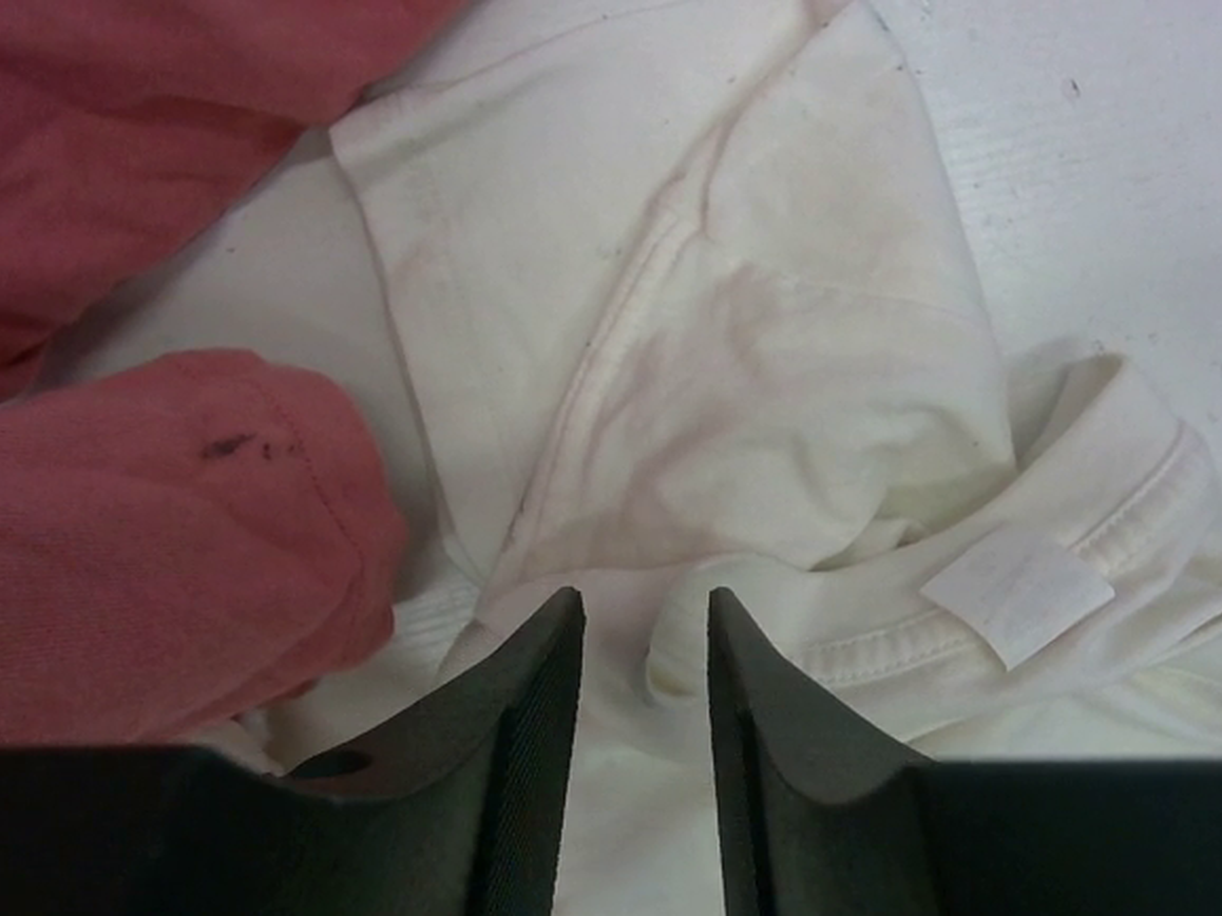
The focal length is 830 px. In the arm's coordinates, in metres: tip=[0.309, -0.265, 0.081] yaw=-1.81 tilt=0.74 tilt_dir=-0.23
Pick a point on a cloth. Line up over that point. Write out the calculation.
Cloth: pixel (724, 370)
Where the gripper would land: (642, 607)
Error right in the image ≈ 0.019 m
Error up in the image ≈ 0.053 m
Image right, in the arm's axes = (cos(yaw), sin(yaw)) = (cos(-1.81), sin(-1.81)) = (-0.237, -0.972)
Image up, in the arm's axes = (-sin(yaw), cos(yaw)) = (0.972, -0.237)
Move = error right · image right + error up · image up = 0.019 · (-0.237, -0.972) + 0.053 · (0.972, -0.237) = (0.047, -0.031) m
Goal = tip + move = (0.309, -0.265) + (0.047, -0.031) = (0.356, -0.296) m
Distance to move = √(0.047² + (-0.031)²) = 0.056 m
Lined up already (within 0.02 m)? 0.056 ≥ 0.02, so no
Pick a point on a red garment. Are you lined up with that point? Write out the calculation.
Red garment: pixel (199, 526)
Where the gripper would land: (642, 607)
Error right in the image ≈ -0.076 m
Error up in the image ≈ 0.023 m
Image right, in the arm's axes = (cos(yaw), sin(yaw)) = (cos(-1.81), sin(-1.81)) = (-0.237, -0.972)
Image up, in the arm's axes = (-sin(yaw), cos(yaw)) = (0.972, -0.237)
Move = error right · image right + error up · image up = -0.076 · (-0.237, -0.972) + 0.023 · (0.972, -0.237) = (0.040, 0.068) m
Goal = tip + move = (0.309, -0.265) + (0.040, 0.068) = (0.349, -0.197) m
Distance to move = √(0.040² + 0.068²) = 0.079 m
Lined up (within 0.02 m)? 0.079 ≥ 0.02, so no
